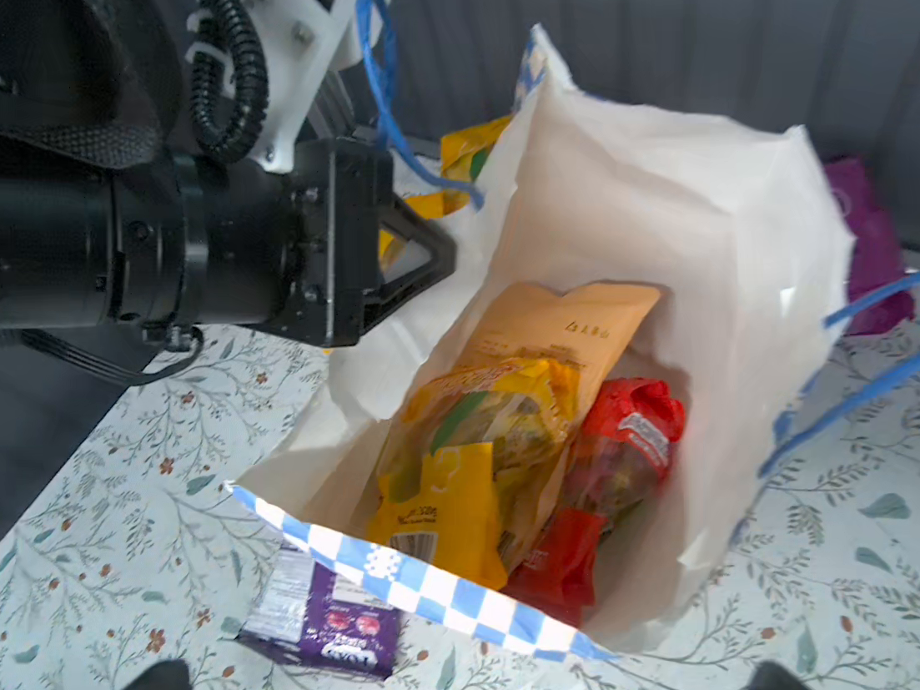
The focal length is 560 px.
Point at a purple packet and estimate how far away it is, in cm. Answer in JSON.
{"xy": [315, 622], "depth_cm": 43.6}
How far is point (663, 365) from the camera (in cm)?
43.2
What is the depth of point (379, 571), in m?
0.201
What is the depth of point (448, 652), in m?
0.434
